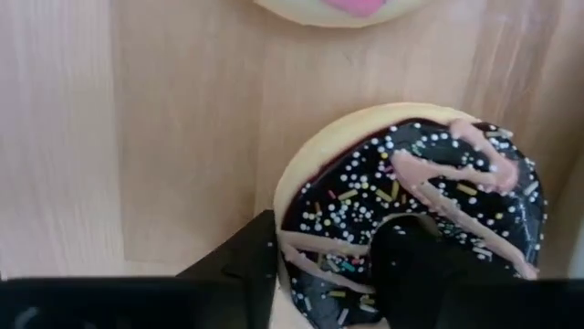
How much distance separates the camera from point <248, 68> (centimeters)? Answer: 9.2cm
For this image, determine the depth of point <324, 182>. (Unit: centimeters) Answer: 7.5cm
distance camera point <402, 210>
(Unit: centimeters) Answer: 7.5cm
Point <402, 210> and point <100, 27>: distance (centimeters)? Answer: 10.1cm
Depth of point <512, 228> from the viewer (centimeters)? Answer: 7.5cm
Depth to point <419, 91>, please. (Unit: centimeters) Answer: 9.6cm
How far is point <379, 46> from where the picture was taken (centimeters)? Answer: 9.2cm
